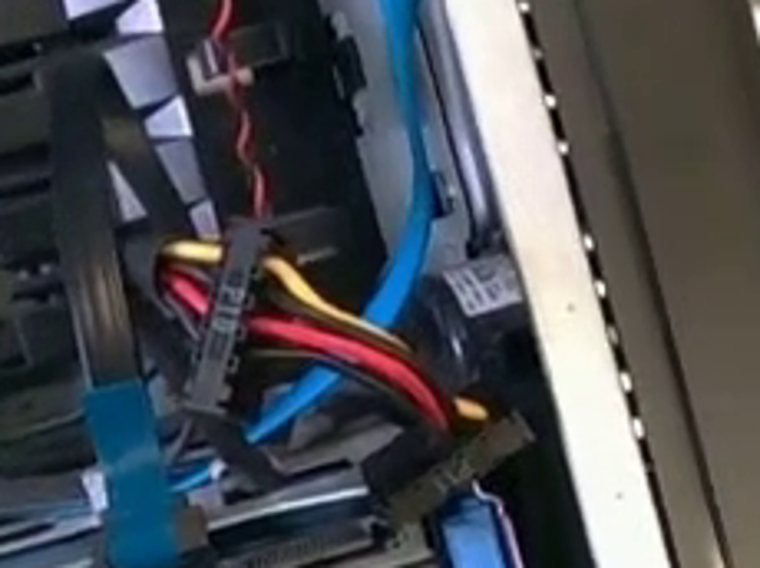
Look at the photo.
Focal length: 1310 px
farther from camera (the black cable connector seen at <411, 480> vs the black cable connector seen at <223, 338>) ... black cable connector seen at <411, 480>
